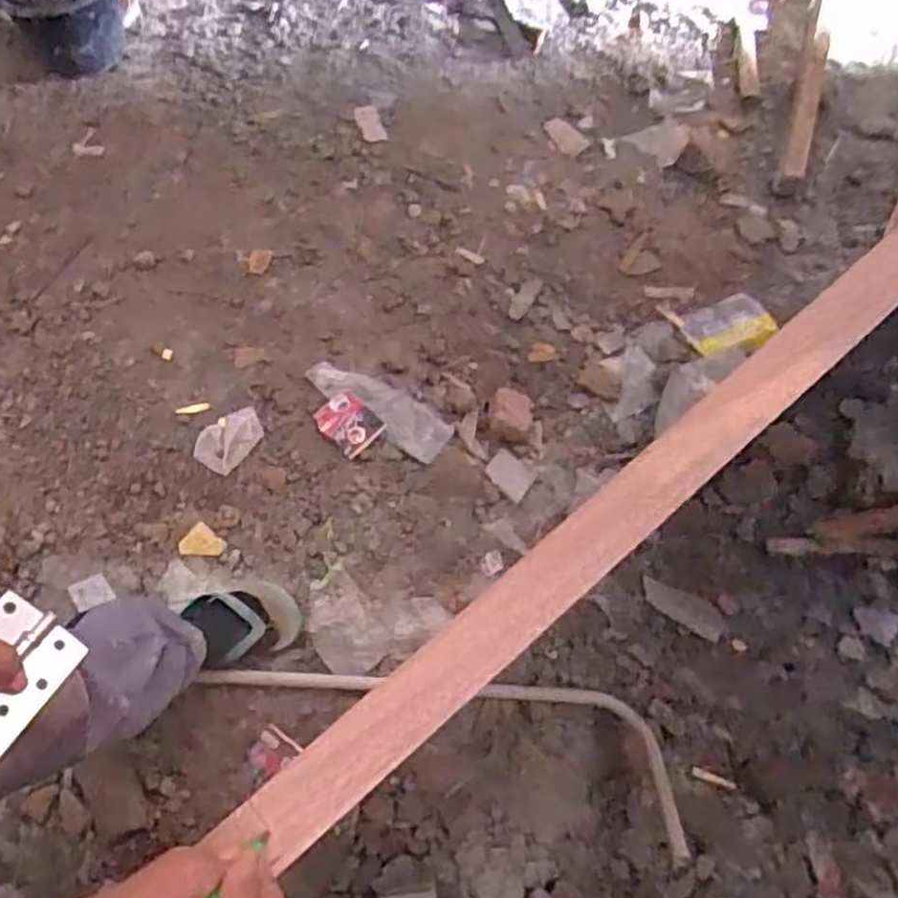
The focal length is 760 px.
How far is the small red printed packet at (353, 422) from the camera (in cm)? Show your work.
Endpoints: (325, 402), (371, 445)
Actual size ≈ 11.3 cm
Size in pixels = √((371 - 325)² + (445 - 402)²) = 63 px
Distance = focal length · actual size / size in pixels = 760 · 11.3 / 63 = 136.3 cm
